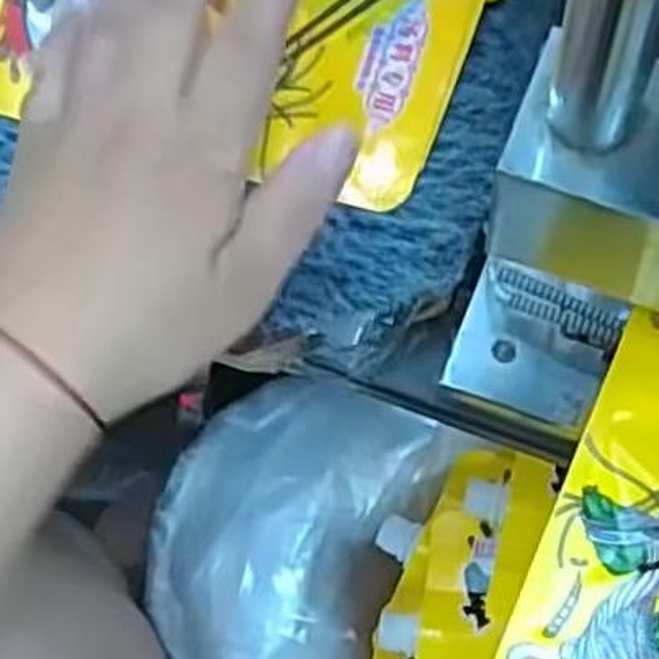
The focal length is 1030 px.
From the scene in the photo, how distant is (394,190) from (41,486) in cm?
16.1

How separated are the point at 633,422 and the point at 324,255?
0.132 m

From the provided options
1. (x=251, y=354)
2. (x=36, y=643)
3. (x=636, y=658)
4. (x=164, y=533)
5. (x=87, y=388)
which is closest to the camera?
(x=636, y=658)

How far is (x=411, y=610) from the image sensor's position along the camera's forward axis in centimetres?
47.7

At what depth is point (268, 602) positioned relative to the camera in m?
0.492

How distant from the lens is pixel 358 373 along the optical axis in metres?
0.388

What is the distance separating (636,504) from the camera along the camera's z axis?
0.296 metres

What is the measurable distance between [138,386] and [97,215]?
0.179 ft

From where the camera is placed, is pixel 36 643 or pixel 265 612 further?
pixel 265 612

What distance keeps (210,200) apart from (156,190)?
0.65 inches

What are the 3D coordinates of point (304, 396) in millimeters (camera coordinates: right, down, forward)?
(-12, 34, 525)

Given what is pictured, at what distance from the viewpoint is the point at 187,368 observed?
34.2 centimetres

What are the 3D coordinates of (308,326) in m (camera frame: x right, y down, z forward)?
(-0.007, -0.001, 0.375)

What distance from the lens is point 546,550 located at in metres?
0.294

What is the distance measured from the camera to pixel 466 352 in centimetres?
36.7

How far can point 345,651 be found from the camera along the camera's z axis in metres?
0.507

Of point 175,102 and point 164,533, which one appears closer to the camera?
point 175,102

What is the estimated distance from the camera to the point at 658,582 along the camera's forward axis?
0.290m

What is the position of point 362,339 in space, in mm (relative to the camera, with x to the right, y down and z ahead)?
(12, 4, 379)

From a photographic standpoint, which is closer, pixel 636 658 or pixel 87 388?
pixel 636 658

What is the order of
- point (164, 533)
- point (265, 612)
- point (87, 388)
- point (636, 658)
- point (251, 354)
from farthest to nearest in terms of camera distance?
1. point (164, 533)
2. point (265, 612)
3. point (251, 354)
4. point (87, 388)
5. point (636, 658)

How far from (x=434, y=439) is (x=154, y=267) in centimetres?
21.5

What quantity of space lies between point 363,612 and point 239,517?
8.1 centimetres
